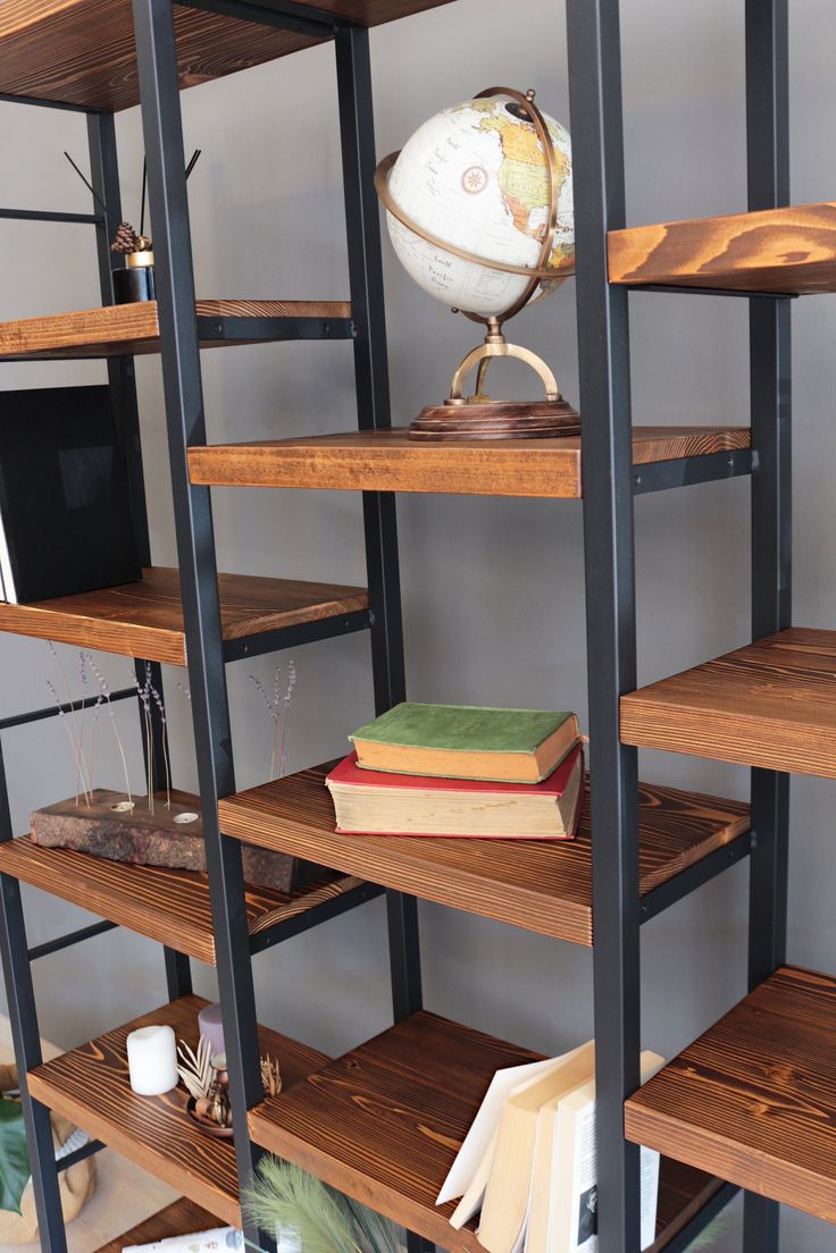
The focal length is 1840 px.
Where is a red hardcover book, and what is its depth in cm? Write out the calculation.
Pixel: (457, 805)
Opposite edges: (334, 802), (579, 805)
Size in pixels = sqrt((579 - 334)^2 + (805 - 802)^2) = 245 px
Physical size: about 25.3 cm
Distance = focal length * physical size / size in pixels = 1840 * 25.3 / 245 = 190.0 cm
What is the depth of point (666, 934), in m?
2.28
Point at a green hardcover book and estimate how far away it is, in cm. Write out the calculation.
Pixel: (467, 741)
Opposite edges: (349, 738), (577, 741)
Size in pixels = sqrt((577 - 349)^2 + (741 - 738)^2) = 228 px
Physical size: about 23.8 cm
Distance = focal length * physical size / size in pixels = 1840 * 23.8 / 228 = 192.1 cm
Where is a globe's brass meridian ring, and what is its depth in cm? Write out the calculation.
Pixel: (552, 179)
Opposite edges: (524, 308), (527, 92)
Size in pixels = sqrt((527 - 524)^2 + (308 - 92)^2) = 216 px
Physical size: about 20.5 cm
Distance = focal length * physical size / size in pixels = 1840 * 20.5 / 216 = 174.6 cm
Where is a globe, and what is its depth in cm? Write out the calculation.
Pixel: (483, 203)
Opposite edges: (477, 316), (487, 93)
Size in pixels = sqrt((487 - 477)^2 + (316 - 93)^2) = 223 px
Physical size: about 21.2 cm
Distance = focal length * physical size / size in pixels = 1840 * 21.2 / 223 = 174.9 cm
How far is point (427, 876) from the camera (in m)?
1.85
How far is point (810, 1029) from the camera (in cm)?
185.4
